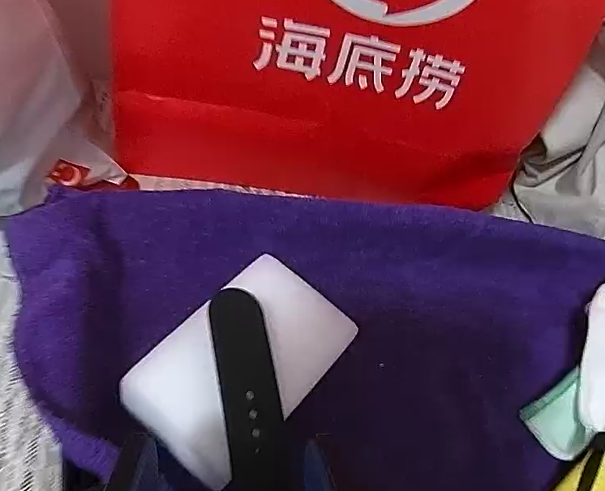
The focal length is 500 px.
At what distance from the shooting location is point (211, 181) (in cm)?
27.1

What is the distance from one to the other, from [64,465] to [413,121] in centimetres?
21.5

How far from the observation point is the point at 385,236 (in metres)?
0.241

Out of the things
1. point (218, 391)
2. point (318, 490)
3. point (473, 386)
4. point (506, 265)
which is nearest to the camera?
point (318, 490)

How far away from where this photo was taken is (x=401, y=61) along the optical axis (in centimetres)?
21.8

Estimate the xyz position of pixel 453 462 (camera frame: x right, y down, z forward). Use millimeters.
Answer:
(69, 92, 198)

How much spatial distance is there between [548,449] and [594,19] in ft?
0.693

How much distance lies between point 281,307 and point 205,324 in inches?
1.19

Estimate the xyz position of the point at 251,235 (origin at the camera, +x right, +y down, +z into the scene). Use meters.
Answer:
(-0.022, -0.004, 0.215)

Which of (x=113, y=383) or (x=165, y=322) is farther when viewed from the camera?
(x=165, y=322)

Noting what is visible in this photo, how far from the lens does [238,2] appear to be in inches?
7.61

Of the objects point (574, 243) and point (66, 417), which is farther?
point (574, 243)

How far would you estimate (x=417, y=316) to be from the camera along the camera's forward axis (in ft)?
0.798

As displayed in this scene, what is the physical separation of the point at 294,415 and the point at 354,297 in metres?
0.069

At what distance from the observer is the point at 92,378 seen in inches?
5.89

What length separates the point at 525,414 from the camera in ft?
0.712

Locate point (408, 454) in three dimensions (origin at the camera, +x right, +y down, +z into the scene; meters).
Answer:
(0.047, 0.086, 0.195)

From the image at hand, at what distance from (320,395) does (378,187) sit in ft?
0.409

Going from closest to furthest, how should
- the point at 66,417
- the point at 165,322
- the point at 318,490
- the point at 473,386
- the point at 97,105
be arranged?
the point at 318,490 < the point at 66,417 < the point at 165,322 < the point at 473,386 < the point at 97,105

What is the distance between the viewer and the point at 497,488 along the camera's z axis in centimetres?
19.4

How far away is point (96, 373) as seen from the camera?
153mm

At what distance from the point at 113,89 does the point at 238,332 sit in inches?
5.49

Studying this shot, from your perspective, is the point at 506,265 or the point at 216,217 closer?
the point at 216,217
